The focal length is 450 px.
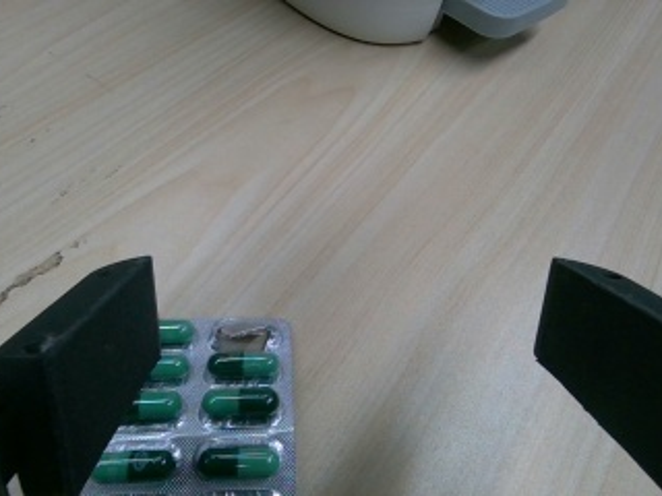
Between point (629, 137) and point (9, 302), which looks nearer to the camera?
point (9, 302)

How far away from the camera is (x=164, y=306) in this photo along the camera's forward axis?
0.148 m

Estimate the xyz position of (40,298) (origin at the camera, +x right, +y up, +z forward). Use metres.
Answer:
(-0.097, -0.017, 0.144)

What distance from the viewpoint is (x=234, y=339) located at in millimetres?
141

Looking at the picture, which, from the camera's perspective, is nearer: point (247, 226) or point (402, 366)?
point (402, 366)

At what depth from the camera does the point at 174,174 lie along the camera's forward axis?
17.7cm

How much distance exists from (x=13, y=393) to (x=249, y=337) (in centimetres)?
8.5

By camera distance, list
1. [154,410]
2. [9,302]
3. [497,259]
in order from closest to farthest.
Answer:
[154,410] < [9,302] < [497,259]

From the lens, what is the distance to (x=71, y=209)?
0.163 metres

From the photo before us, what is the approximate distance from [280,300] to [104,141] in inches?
4.06

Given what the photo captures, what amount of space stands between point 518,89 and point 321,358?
17.4cm

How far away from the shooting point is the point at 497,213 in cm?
18.7

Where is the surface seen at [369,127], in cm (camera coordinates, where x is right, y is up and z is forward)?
(1.7, 5.5, 20.5)

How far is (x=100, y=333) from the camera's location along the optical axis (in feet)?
0.236

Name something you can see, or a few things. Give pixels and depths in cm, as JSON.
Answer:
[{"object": "pill pack", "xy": [207, 412], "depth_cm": 12.1}]

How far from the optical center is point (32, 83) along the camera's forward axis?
19.4 cm

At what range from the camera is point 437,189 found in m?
0.190
